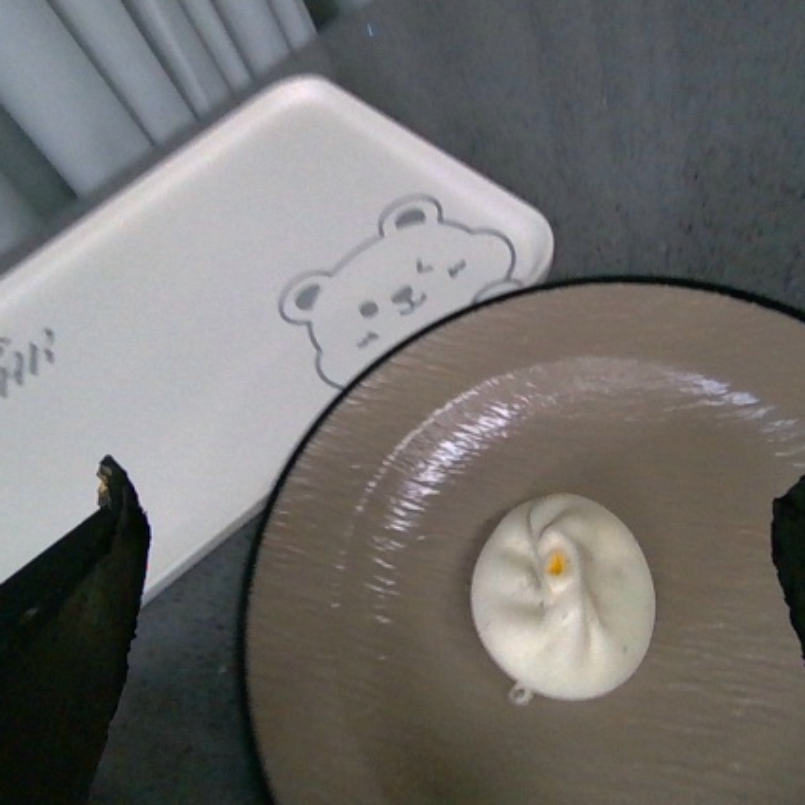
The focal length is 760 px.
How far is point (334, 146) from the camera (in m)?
0.474
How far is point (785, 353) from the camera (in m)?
0.239
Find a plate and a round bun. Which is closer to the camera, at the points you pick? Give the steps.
Plate: at (724, 387), depth ≈ 24.8 cm
Round bun: at (561, 597), depth ≈ 20.6 cm
Depths: 20.6 < 24.8
Closer to the camera: round bun
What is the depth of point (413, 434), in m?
0.275
